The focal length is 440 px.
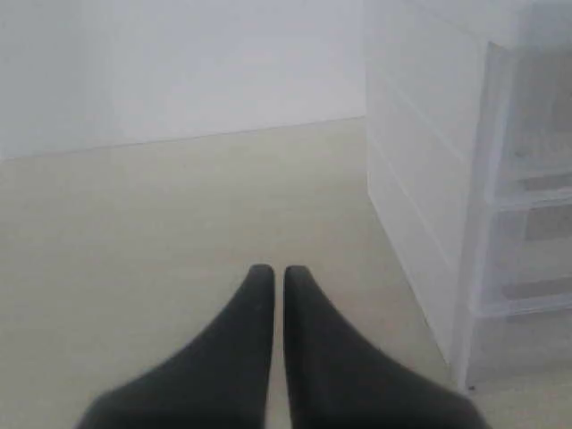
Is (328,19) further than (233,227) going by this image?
Yes

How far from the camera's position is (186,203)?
0.527 m

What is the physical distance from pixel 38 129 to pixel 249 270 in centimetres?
48.0

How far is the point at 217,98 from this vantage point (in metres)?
0.675

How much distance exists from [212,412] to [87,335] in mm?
359

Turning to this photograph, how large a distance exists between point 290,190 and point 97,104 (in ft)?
1.146

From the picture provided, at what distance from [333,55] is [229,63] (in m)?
0.154

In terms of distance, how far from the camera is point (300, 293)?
0.322 ft

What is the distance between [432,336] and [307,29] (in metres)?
0.462

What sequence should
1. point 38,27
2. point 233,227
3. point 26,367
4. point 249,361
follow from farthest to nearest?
point 38,27 → point 233,227 → point 26,367 → point 249,361

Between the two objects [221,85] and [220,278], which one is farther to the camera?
[221,85]

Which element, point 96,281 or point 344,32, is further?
point 344,32

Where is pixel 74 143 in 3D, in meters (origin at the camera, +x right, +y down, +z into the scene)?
(-0.331, -0.081, 0.700)

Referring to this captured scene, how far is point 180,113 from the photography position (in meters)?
0.683

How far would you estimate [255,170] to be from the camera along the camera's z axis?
0.580m

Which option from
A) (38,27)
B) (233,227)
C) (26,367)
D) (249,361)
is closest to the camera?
(249,361)

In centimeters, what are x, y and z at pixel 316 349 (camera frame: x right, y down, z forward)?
(0.6, 2.6, 7.5)

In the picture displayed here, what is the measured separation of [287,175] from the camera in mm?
556

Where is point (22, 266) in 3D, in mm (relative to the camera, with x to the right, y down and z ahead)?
(-268, 74, 456)

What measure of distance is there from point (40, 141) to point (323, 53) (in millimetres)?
460

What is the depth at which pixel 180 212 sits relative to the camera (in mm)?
510

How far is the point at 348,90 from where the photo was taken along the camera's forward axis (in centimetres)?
68.0

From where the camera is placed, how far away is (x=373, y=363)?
7.0 cm
